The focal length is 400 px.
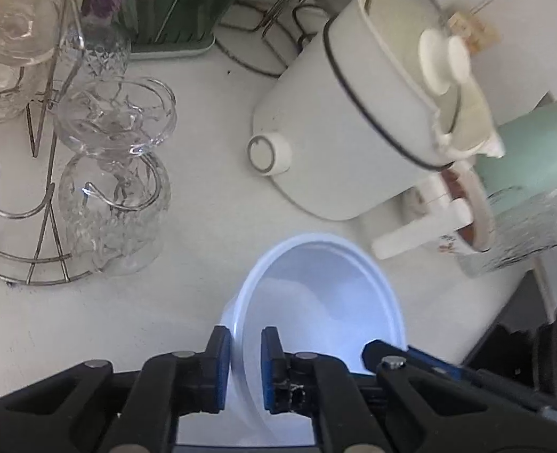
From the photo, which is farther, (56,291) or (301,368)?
(56,291)

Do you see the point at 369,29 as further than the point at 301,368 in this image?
Yes

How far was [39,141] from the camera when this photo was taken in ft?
0.867

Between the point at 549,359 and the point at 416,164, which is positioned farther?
the point at 549,359

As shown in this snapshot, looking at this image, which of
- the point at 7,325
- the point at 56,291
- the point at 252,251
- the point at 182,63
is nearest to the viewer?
the point at 7,325

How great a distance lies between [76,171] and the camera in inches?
7.66

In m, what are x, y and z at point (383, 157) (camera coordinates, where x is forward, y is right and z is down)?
(0.308, 0.084, -0.055)

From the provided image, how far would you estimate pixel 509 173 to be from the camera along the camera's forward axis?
1.789ft

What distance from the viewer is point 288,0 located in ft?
1.426

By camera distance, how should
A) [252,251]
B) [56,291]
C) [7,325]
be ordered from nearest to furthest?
[7,325]
[56,291]
[252,251]

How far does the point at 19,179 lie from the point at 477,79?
35.90 inches

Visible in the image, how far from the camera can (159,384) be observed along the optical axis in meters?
0.083

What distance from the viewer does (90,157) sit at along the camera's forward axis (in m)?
0.184

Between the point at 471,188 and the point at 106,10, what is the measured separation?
0.495 m

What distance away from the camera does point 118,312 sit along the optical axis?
260mm

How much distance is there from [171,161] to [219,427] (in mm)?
220

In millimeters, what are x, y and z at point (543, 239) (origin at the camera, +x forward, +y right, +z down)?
(459, 363, 14)

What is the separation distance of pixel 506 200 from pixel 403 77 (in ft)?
1.200

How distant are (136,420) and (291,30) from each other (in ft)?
1.818

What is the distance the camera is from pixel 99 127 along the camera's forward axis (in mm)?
176

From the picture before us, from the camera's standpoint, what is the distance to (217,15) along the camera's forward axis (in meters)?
0.365

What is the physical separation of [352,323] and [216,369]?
0.412 feet

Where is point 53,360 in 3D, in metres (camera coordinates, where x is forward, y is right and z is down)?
(0.221, -0.146, 0.087)
